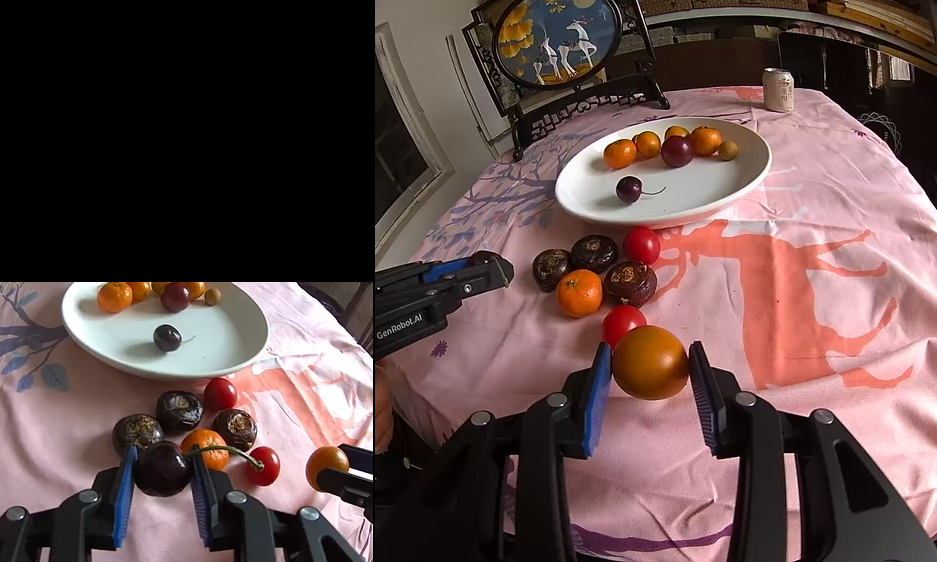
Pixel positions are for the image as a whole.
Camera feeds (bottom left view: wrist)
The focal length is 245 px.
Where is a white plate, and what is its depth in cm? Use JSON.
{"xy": [221, 358], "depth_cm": 26.6}
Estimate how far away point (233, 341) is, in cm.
29.0
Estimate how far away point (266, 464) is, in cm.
17.1
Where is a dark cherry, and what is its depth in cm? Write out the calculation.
Pixel: (161, 468)
Opposite edges: (137, 487), (184, 455)
Size in the image = √((184 − 137)² + (487 − 455)²) = 57 px
True size ≈ 2.7 cm
Distance from the camera = focal length × true size ÷ size in the image = 245 × 2.7 ÷ 57 = 11.6 cm
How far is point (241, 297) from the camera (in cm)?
32.7
